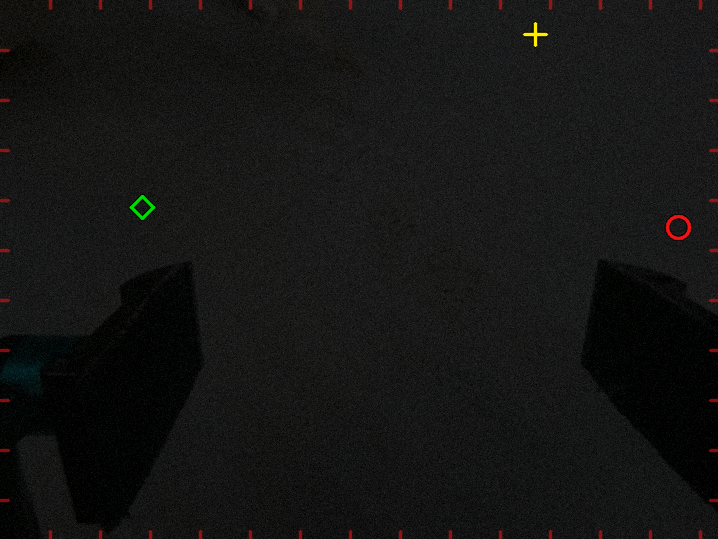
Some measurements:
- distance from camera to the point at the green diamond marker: 19.0 centimeters.
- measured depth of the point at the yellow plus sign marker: 23.2 centimeters.
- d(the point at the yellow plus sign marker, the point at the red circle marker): 12.3 centimeters.
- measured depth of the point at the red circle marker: 16.0 centimeters.
